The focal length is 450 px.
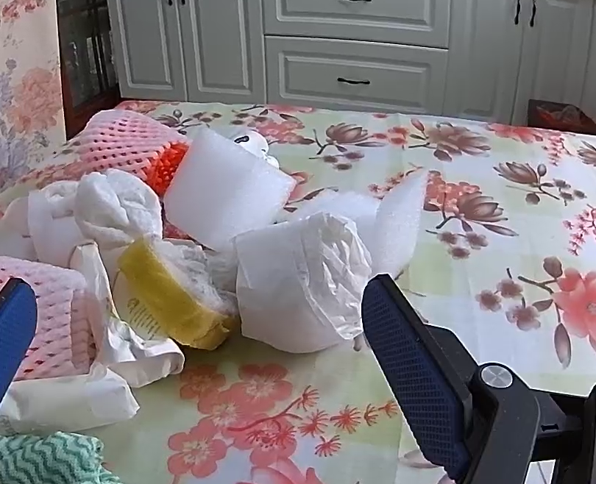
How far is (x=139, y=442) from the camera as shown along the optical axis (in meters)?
0.201

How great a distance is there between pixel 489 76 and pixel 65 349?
1.711 metres

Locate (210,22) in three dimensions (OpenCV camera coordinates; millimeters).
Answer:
(-338, -895, 1675)

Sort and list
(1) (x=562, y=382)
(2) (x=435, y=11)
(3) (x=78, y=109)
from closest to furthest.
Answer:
1. (1) (x=562, y=382)
2. (2) (x=435, y=11)
3. (3) (x=78, y=109)

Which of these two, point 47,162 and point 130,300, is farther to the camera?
point 47,162

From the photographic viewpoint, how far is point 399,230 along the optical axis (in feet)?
0.874

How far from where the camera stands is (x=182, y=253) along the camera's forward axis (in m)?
0.244

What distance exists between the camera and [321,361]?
248 mm

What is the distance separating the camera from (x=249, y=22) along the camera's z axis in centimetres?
164.2

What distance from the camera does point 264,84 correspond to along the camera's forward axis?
1.792 metres

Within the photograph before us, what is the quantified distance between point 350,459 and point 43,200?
9.55 inches

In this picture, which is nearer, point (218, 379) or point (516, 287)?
point (218, 379)

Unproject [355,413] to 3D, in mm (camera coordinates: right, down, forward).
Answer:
(32, 89, 222)

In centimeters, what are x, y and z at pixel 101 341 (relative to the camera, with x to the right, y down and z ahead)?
(-9.2, 5.1, 20.1)

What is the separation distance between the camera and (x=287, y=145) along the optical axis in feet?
1.506

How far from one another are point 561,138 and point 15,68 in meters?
0.809

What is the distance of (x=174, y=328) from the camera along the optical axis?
21.5 centimetres

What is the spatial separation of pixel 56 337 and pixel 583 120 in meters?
1.696

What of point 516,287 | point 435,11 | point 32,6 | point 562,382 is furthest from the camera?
point 435,11

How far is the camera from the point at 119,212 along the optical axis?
24.0cm

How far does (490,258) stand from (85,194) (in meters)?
0.278

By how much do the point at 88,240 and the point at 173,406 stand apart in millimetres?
107

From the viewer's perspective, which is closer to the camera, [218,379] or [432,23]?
[218,379]
